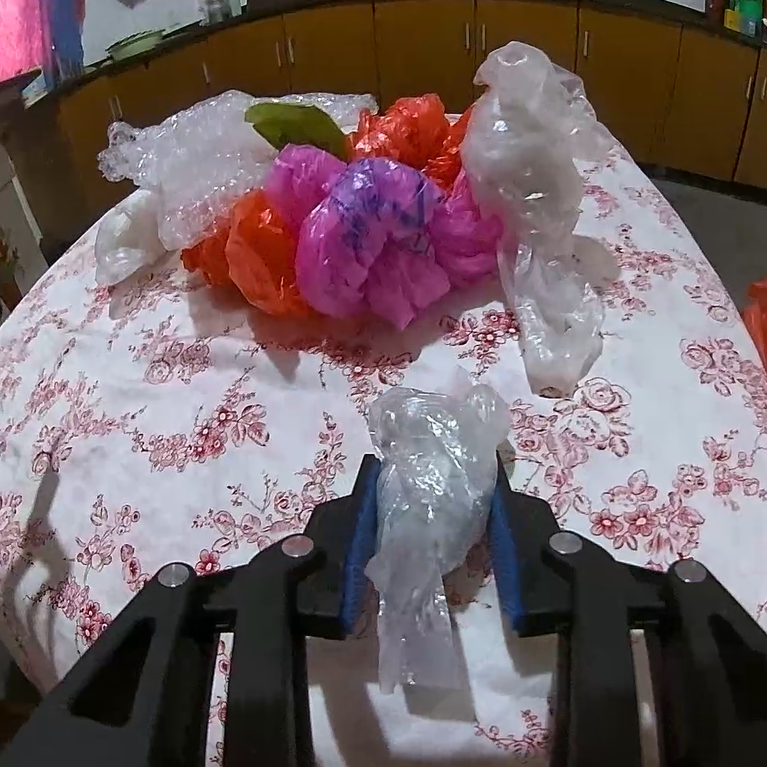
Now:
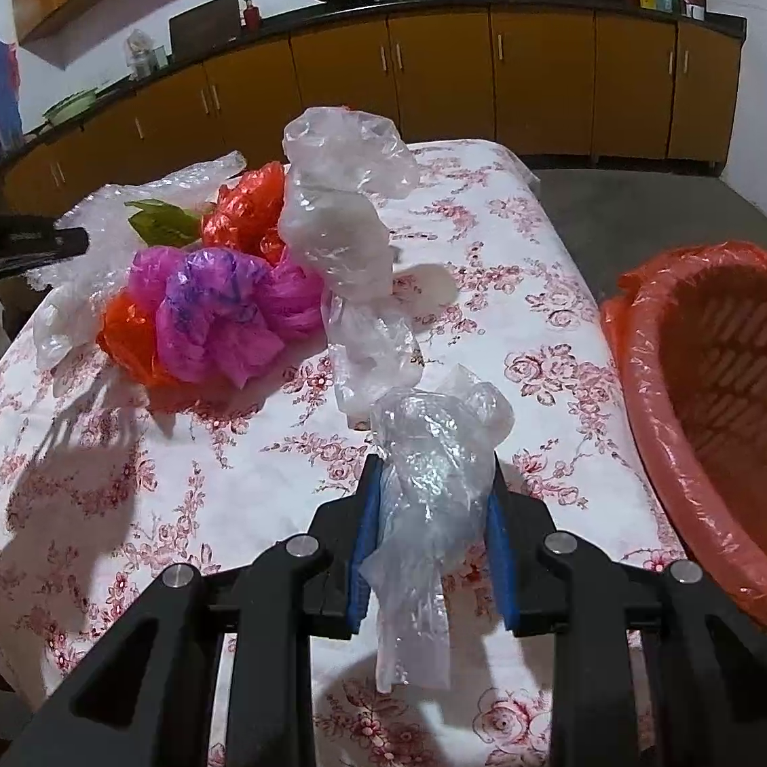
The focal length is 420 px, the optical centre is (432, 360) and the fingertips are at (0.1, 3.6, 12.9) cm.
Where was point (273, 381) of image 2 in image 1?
[427, 330]
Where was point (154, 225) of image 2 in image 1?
[282, 136]
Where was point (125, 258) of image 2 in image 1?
[242, 167]
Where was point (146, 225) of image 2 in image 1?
[273, 135]
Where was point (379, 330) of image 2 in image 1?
[571, 289]
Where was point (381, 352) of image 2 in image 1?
[575, 314]
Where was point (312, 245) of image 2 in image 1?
[509, 182]
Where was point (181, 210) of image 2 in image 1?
[330, 120]
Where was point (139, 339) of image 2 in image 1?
[270, 253]
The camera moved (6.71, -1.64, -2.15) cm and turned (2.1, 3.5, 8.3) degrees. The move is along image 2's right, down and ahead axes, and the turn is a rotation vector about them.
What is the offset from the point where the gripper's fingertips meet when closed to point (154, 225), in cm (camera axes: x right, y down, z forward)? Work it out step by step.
Same point in image 1: (282, 136)
Lens distortion: too large to triangulate
Depth ≈ 20.3 cm
Right of the camera ≈ -16.8 cm
Down from the camera ≈ -8.2 cm
Offset = (right, down, depth) − fingertips = (-16.8, -8.2, 20.3) − (0.1, 3.6, 12.9) = (-16.9, -11.8, 7.4) cm
Between the fingers? no
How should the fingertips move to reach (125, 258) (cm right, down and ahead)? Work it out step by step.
Same point in image 1: (242, 167)
Lens distortion: too large to triangulate
Depth ≈ 20.0 cm
Right of the camera ≈ -18.7 cm
Down from the camera ≈ -6.2 cm
Offset = (right, down, depth) − fingertips = (-18.7, -6.2, 20.0) − (0.1, 3.6, 12.9) = (-18.8, -9.8, 7.1) cm
Between the fingers? no
